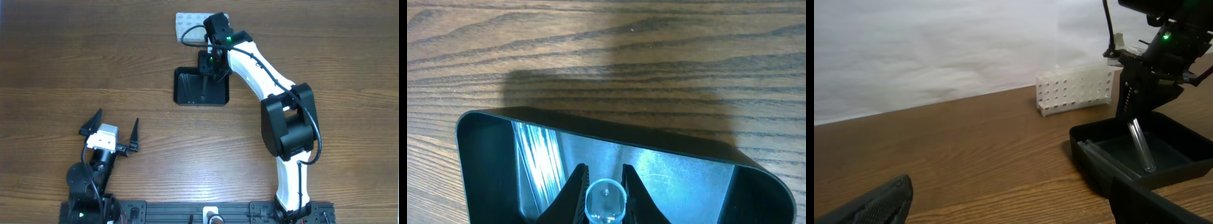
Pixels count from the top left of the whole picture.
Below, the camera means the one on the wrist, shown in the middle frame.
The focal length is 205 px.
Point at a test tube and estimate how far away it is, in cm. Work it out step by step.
Position in the image: (605, 200)
Endpoints: (585, 201), (625, 201)
Span in pixels = 625 − 585 = 40 px
True span ≈ 1.4 cm
Depth = focal length × true span ÷ span in pixels = 205 × 1.4 ÷ 40 = 7.2 cm
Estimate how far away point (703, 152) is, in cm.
9.5
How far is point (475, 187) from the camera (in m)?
0.147
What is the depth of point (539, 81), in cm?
15.4
